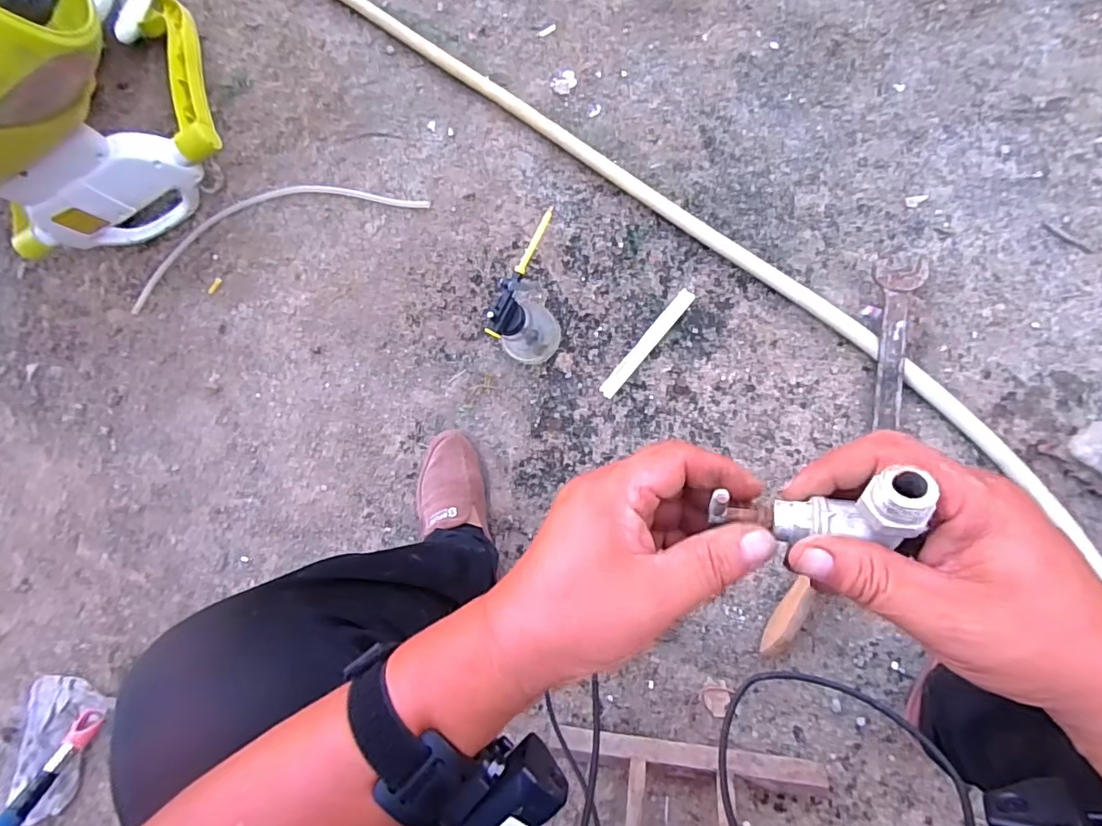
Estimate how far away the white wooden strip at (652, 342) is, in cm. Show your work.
Edges: (690, 292), (602, 396)
True size ≈ 18.2 cm
Apparent size = √((690 - 602)² + (396 - 292)²) = 136 px
Focal length ≈ 560 px
Distance = focal length · true size / apparent size = 560 · 18.2 / 136 = 74.9 cm
